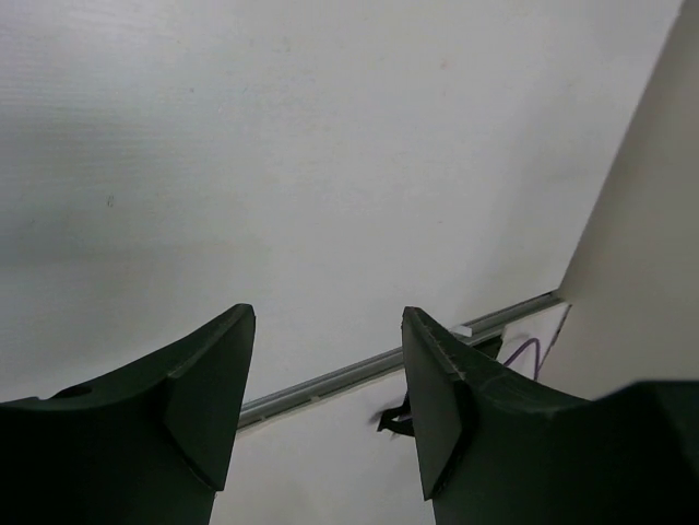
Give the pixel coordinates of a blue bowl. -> no blue bowl in this image
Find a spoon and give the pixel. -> not in view
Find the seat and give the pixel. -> no seat in this image
